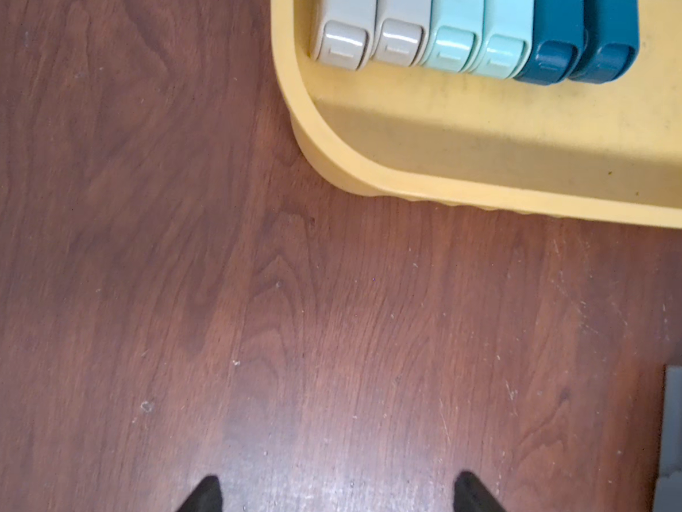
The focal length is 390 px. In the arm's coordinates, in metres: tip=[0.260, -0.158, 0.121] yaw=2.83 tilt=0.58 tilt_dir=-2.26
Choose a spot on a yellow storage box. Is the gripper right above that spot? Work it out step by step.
Yellow storage box: pixel (516, 150)
Where the gripper would land: (296, 377)
Error right in the picture ~ 0.132 m
Error up in the picture ~ 0.120 m
Picture right, in the arm's axes = (cos(yaw), sin(yaw)) = (cos(2.83), sin(2.83)) = (-0.952, 0.307)
Picture up, in the arm's axes = (-sin(yaw), cos(yaw)) = (-0.307, -0.952)
Move = error right * picture right + error up * picture up = 0.132 * (-0.952, 0.307) + 0.120 * (-0.307, -0.952) = (-0.163, -0.074) m
New position = tip + move = (0.260, -0.158) + (-0.163, -0.074) = (0.097, -0.232) m
Length of the move = sqrt((-0.163)**2 + (-0.074)**2) = 0.179 m
Lined up (within 0.02 m)? 0.179 >= 0.02, so no
